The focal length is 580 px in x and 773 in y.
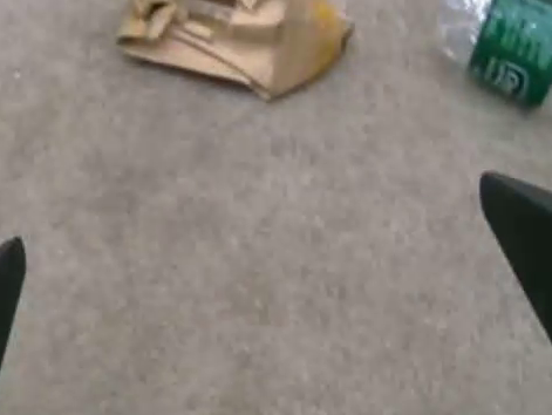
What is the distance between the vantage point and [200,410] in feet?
1.01

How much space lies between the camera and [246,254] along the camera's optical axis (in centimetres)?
35.6

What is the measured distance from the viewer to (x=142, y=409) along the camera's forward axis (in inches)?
12.07

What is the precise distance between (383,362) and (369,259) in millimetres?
50

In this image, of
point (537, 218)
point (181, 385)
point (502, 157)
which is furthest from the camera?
point (502, 157)

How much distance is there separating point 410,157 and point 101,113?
221 mm

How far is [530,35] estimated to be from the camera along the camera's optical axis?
38.0 cm

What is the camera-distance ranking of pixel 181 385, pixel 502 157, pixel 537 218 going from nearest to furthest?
pixel 537 218
pixel 181 385
pixel 502 157

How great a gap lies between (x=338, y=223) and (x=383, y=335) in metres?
0.06

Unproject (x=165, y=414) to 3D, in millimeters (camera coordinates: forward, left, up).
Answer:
(306, 58, -80)

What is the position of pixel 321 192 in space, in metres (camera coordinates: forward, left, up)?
(0.380, -0.028, 0.008)

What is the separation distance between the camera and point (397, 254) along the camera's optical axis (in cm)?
35.8

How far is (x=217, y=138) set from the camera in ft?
1.32

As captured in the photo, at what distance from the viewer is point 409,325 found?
33.5cm

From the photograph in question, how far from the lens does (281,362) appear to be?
322 millimetres

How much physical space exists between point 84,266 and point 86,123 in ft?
0.32

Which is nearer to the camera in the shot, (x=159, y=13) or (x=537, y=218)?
(x=537, y=218)

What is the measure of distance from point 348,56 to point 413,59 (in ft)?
0.16

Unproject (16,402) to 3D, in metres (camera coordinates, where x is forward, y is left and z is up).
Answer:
(0.307, 0.141, -0.079)

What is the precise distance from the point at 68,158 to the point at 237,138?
12.0 centimetres

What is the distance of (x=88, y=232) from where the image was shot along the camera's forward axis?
1.187ft

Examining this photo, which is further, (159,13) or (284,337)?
(159,13)

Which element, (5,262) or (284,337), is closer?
(5,262)
